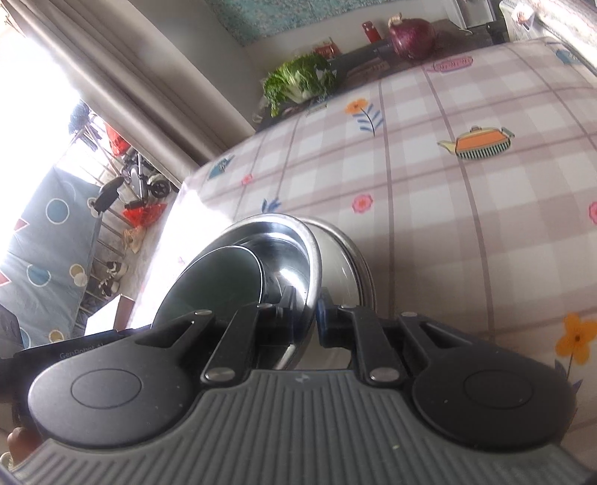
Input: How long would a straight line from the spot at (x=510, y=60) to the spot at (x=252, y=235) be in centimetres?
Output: 39.5
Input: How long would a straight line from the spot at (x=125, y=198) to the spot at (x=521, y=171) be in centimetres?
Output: 263.8
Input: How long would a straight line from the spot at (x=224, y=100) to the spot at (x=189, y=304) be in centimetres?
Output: 167.5
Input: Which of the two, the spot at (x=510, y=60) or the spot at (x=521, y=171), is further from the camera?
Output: spot at (x=510, y=60)
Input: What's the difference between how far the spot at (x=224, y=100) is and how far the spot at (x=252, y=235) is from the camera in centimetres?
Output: 137.7
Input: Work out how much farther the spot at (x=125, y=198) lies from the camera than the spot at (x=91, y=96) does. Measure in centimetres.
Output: 101.9
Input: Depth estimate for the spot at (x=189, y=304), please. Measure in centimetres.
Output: 18.6
